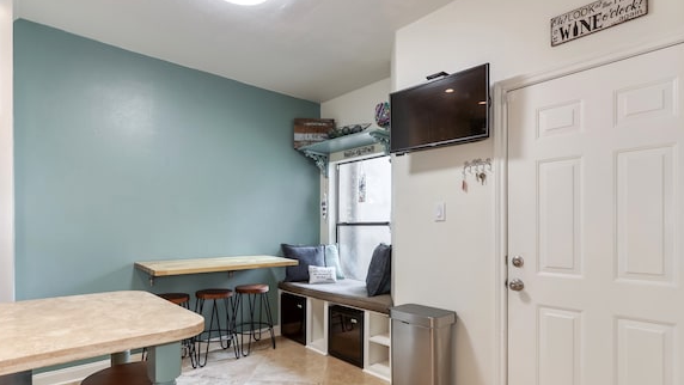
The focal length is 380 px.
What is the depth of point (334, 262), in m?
4.32
